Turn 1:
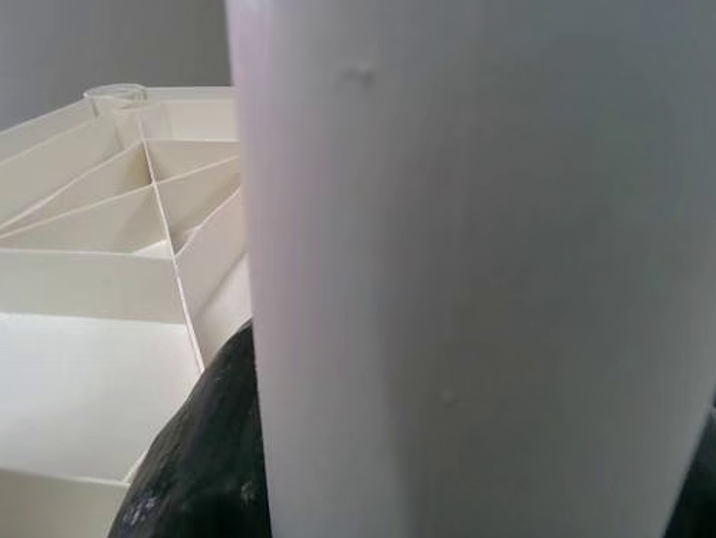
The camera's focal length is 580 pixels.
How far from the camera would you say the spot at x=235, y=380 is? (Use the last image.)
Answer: Roughly 6.6 cm
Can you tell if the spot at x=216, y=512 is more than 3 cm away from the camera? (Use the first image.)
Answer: Yep
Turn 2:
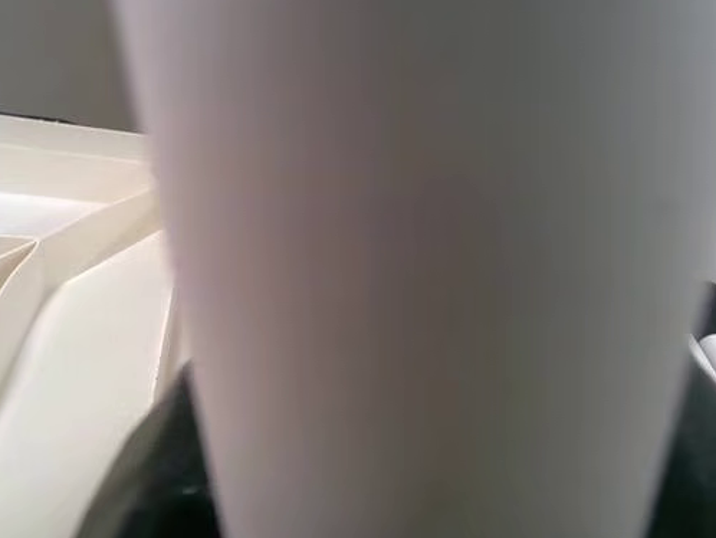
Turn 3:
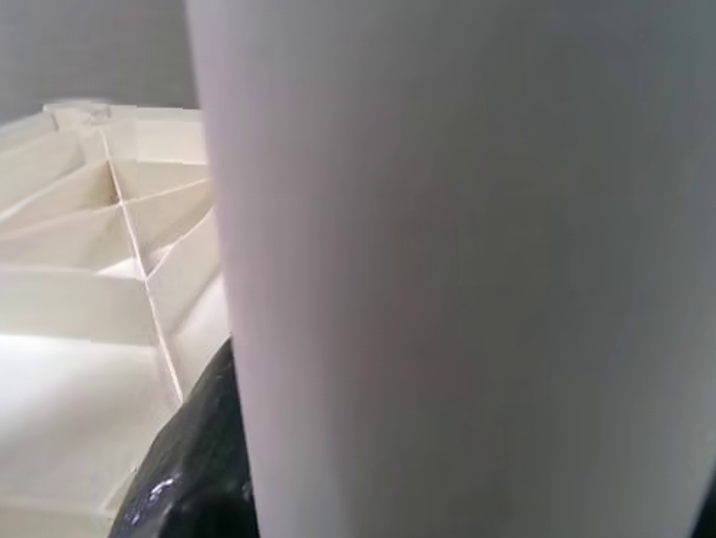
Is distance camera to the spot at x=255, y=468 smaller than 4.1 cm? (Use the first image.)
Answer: Nope
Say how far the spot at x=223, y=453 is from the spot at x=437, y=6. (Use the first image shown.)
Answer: Roughly 4.6 cm
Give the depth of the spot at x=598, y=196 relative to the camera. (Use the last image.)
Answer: Roughly 4.7 cm
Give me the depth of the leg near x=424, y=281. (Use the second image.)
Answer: Roughly 5.3 cm
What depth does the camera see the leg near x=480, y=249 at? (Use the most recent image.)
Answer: Roughly 4.8 cm
